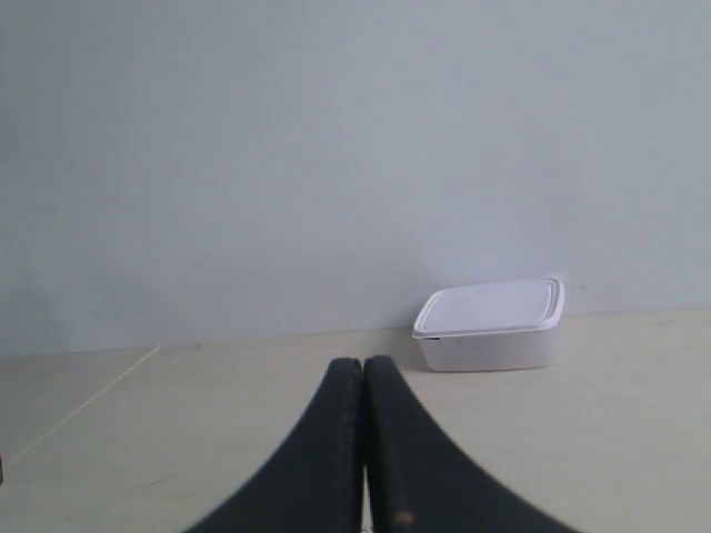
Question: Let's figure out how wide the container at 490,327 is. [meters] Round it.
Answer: 0.19

